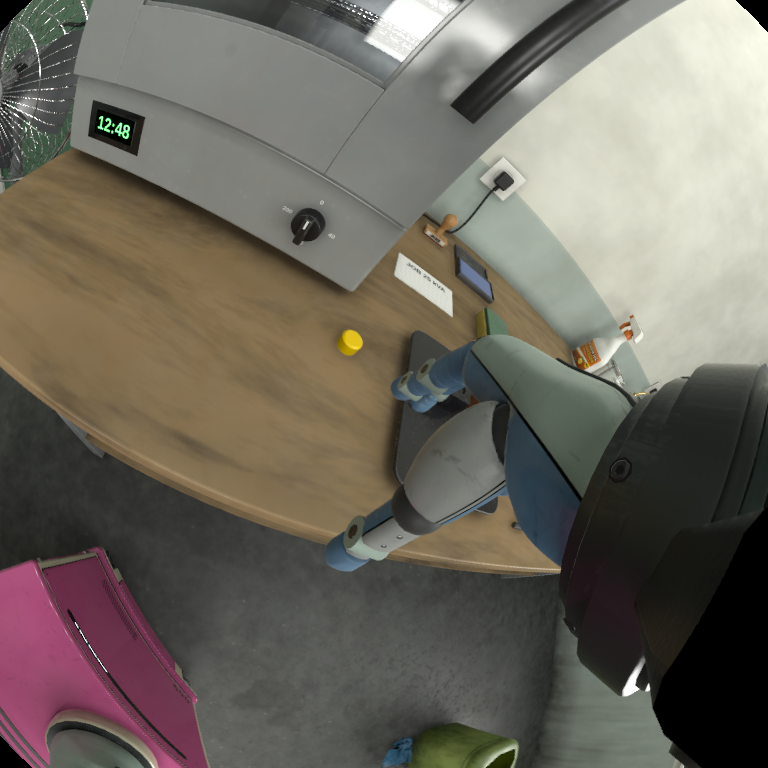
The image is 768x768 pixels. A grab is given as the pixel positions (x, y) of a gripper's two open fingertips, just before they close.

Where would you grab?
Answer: [[332, 330], [362, 359]]

